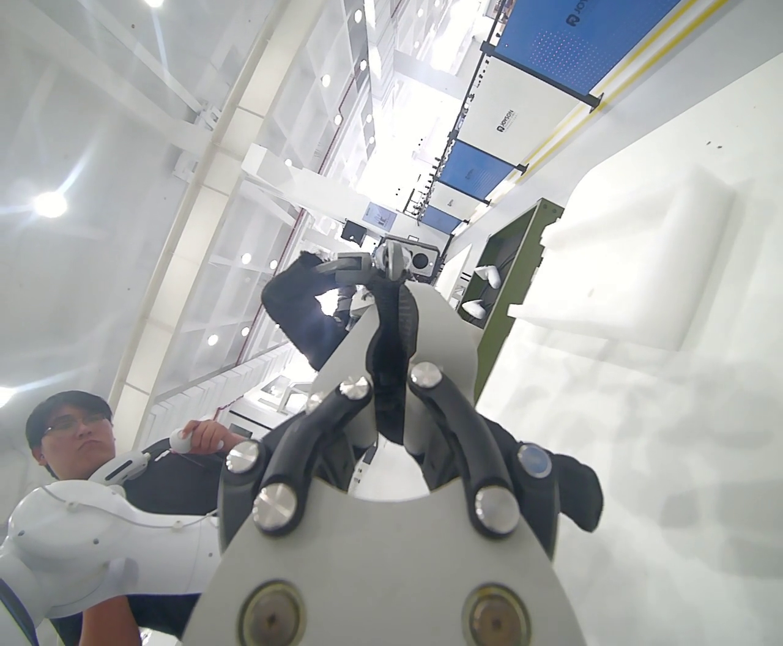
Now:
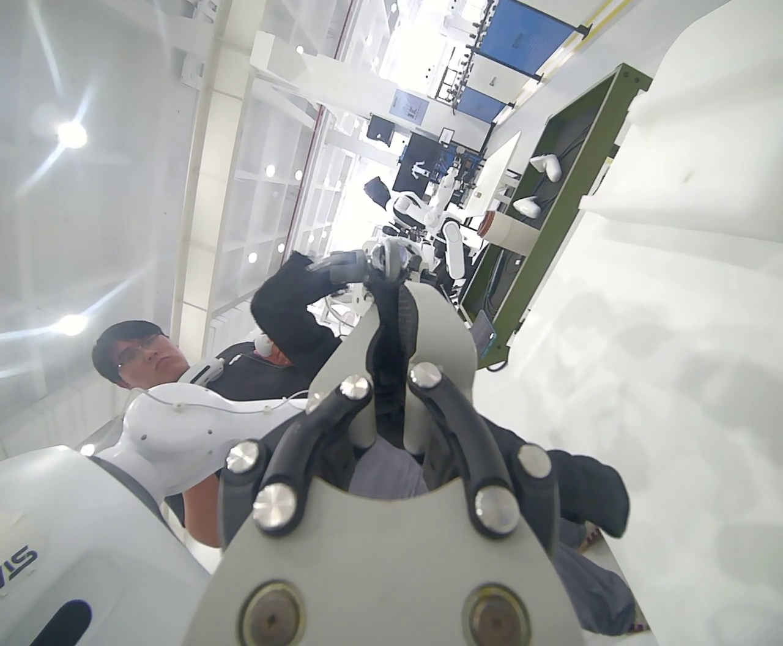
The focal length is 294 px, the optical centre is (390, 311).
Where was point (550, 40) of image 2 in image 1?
[495, 174]
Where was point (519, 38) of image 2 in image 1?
[471, 172]
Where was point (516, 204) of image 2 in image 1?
[465, 306]
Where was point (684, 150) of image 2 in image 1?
[588, 270]
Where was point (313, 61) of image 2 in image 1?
[298, 173]
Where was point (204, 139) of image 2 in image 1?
[184, 224]
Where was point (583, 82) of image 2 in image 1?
[523, 207]
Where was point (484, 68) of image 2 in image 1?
[443, 192]
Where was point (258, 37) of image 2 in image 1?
[251, 148]
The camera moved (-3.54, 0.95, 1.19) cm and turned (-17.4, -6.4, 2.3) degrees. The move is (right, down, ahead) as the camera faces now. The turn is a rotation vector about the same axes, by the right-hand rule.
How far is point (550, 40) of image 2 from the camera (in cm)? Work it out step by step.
In image 1: (495, 174)
Lens distortion: too large to triangulate
Depth ≈ 306.8 cm
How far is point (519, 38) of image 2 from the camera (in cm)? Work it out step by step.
In image 1: (471, 172)
Lens distortion: too large to triangulate
Depth ≈ 320.1 cm
